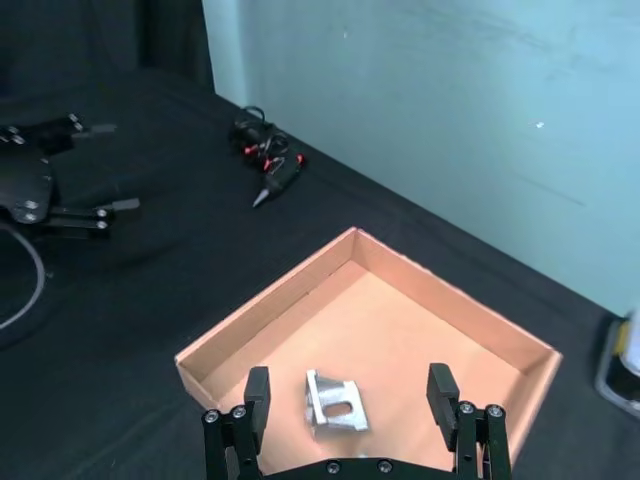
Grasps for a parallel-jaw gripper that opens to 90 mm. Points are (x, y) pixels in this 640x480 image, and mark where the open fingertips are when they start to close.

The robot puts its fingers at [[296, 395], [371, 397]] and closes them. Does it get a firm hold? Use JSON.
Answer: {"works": true}

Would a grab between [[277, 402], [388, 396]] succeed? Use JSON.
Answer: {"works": true}

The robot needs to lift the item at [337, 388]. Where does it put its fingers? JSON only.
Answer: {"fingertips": [[289, 388], [383, 416]]}

